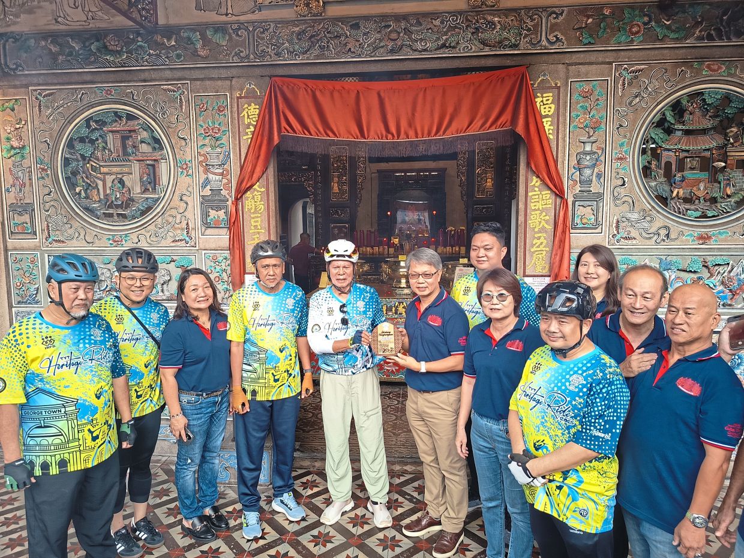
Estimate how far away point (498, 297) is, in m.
2.37
